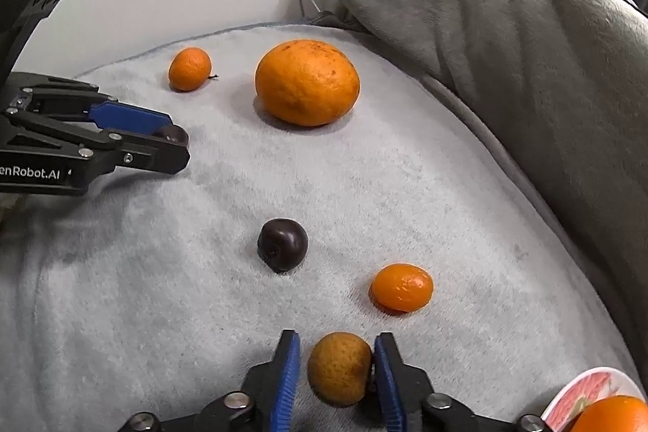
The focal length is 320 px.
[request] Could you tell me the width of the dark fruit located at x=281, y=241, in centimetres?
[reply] 2.3 centimetres
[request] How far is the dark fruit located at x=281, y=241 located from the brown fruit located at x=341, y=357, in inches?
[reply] 2.3 inches
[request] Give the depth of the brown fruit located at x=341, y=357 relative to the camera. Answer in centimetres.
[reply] 11.7 centimetres
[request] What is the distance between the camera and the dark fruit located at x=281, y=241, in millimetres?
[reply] 142 millimetres
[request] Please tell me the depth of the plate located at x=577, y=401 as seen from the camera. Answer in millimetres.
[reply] 120 millimetres
